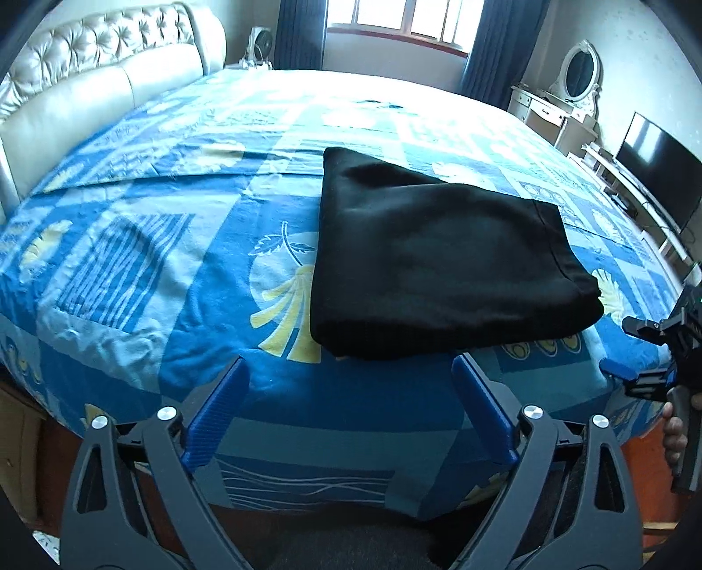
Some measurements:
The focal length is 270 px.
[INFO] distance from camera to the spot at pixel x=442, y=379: 17.5 cm
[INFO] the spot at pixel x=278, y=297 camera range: 20.4 cm
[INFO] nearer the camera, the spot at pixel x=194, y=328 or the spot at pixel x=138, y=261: The spot at pixel x=194, y=328
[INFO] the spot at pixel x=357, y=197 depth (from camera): 22.6 cm
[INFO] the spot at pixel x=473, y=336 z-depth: 16.5 cm
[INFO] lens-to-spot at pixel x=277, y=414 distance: 15.3 cm
